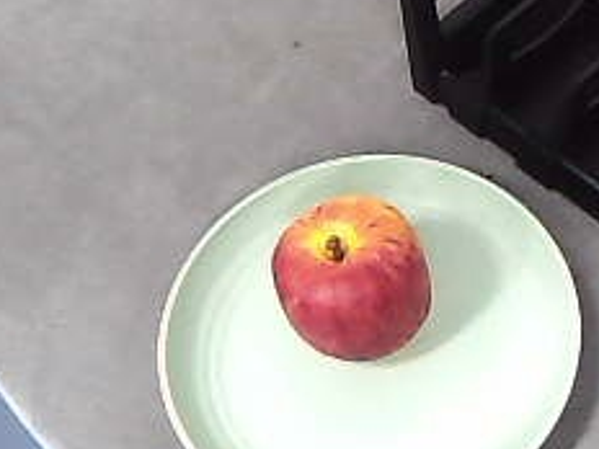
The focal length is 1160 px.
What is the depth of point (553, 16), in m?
0.61
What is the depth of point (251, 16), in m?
0.68
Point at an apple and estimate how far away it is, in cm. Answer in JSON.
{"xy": [352, 272], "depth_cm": 50.6}
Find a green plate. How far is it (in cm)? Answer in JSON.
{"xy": [432, 421], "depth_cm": 54.5}
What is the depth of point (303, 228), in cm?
53.1
